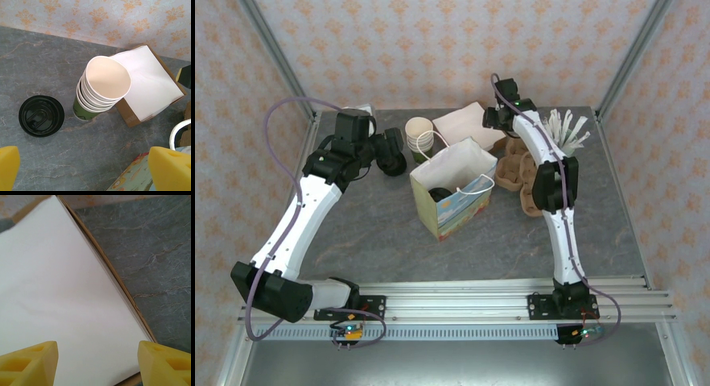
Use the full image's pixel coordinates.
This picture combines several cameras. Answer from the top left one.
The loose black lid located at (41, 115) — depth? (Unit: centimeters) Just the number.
33.4

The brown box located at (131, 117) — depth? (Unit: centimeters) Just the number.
42.1

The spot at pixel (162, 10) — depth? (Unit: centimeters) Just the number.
46.7

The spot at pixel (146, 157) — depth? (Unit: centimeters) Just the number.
36.9

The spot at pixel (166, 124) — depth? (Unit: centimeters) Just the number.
49.7

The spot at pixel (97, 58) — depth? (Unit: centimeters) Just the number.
29.1

